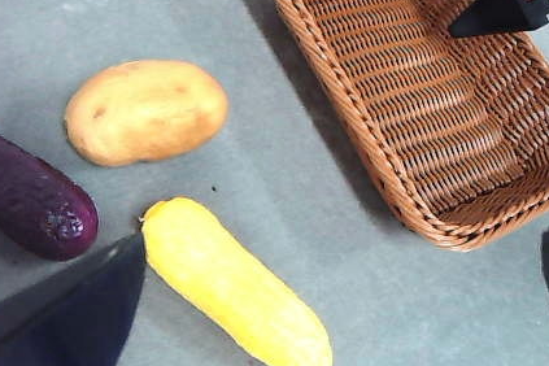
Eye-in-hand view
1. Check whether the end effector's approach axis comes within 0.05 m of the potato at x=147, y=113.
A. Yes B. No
B
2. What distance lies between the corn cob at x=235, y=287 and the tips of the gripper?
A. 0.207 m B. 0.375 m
A
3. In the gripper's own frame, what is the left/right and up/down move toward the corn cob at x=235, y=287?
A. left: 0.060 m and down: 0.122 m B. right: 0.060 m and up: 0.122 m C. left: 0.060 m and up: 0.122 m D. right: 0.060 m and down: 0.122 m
A
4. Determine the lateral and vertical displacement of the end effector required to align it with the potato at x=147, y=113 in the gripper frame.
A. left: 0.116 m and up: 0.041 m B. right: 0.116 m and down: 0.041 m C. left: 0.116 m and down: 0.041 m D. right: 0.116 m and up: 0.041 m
C
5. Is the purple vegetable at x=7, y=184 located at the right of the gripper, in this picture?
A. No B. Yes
A
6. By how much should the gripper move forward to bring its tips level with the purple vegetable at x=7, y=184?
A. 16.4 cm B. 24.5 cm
A
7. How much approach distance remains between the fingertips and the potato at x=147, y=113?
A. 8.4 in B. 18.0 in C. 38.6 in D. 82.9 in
A
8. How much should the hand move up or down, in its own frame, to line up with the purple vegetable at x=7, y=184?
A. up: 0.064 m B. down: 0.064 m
B
